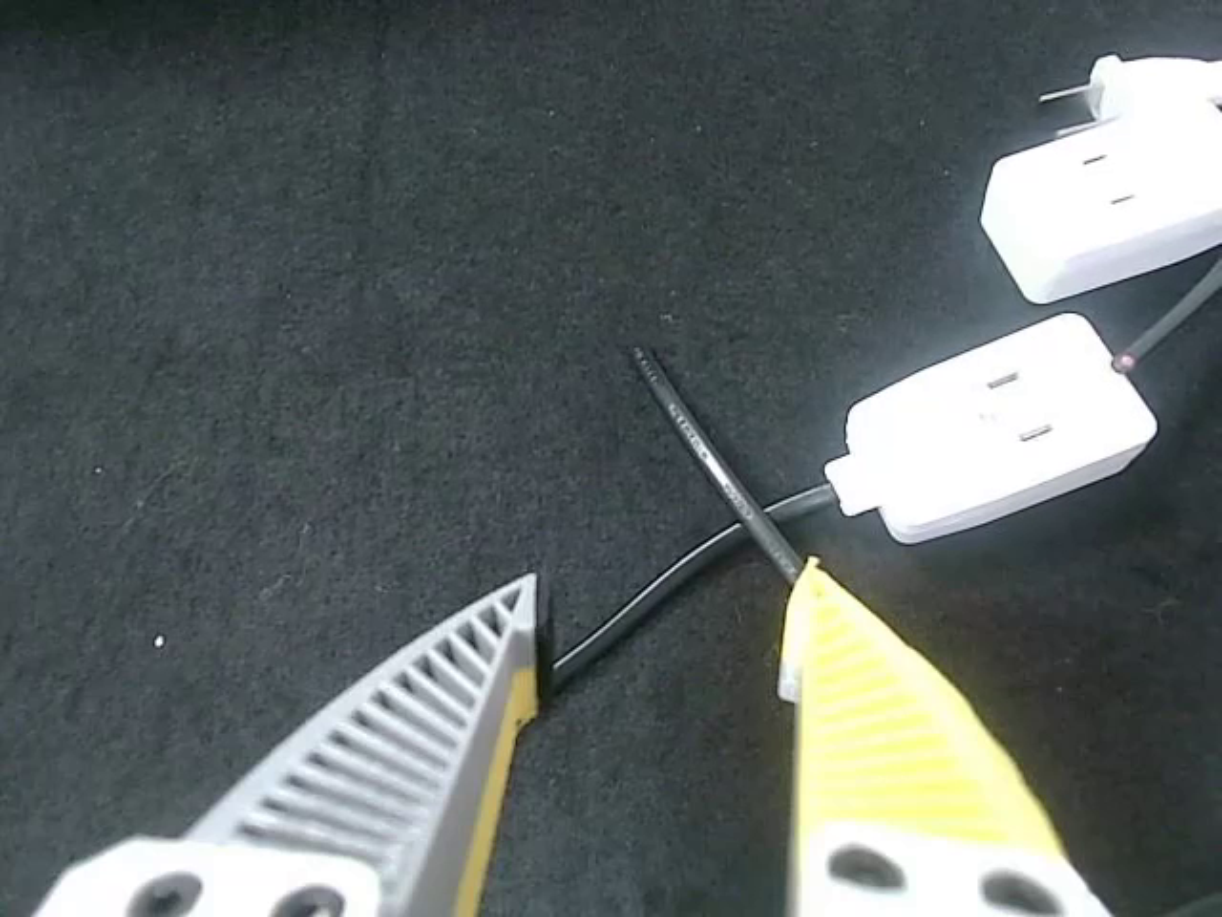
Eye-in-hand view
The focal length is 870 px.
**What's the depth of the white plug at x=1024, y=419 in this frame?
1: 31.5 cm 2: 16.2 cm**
2

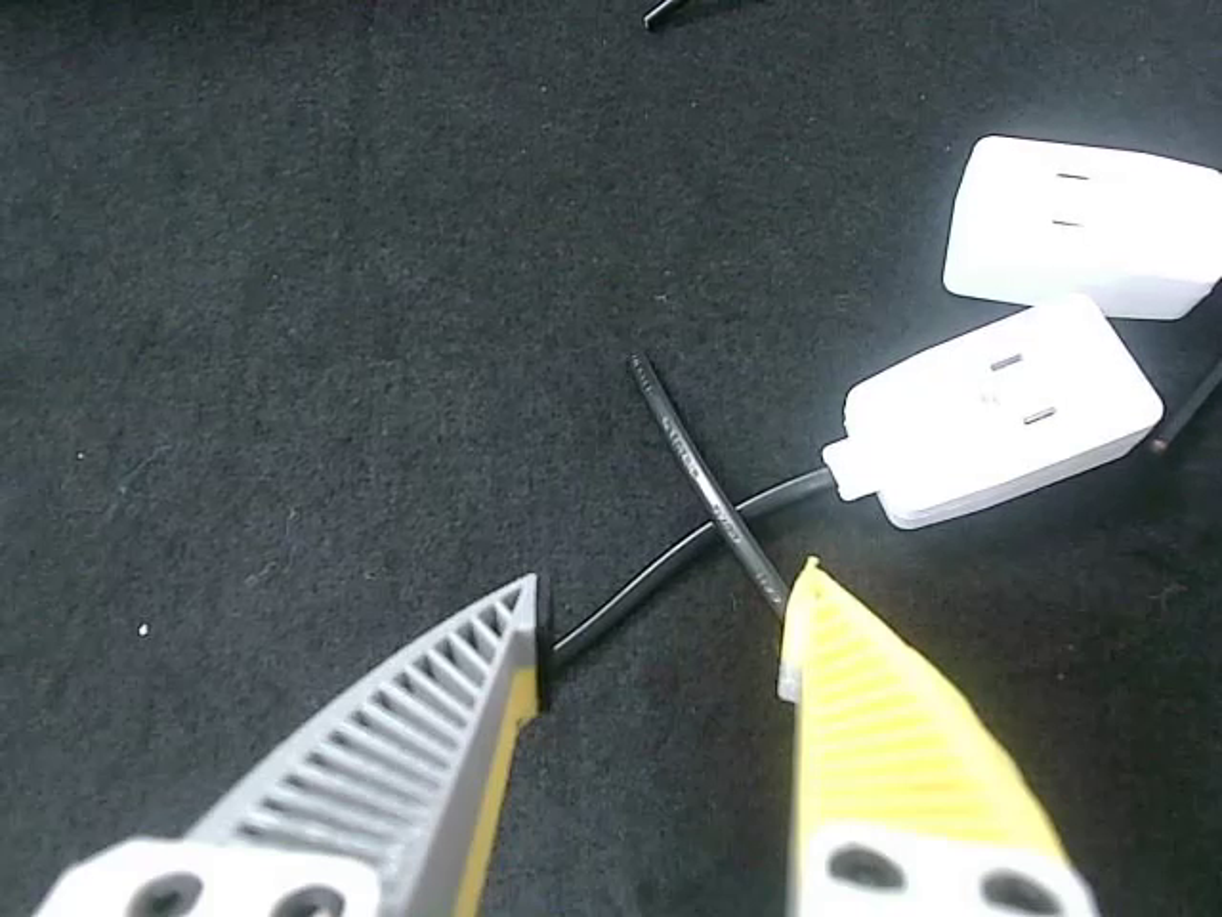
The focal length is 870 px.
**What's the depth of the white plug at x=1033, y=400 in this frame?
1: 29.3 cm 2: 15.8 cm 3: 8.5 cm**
2

